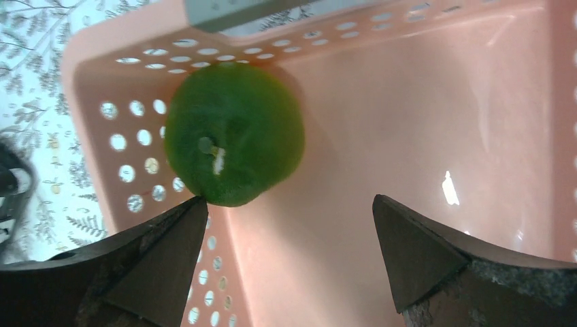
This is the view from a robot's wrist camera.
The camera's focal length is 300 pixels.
Question: Is the claim 'the pink basket near 435,102 is not on the left side of the photo' correct?
Answer: yes

Question: Would the pink basket near 435,102 be on the right or left hand side of a person looking over the camera's shoulder?
Answer: right

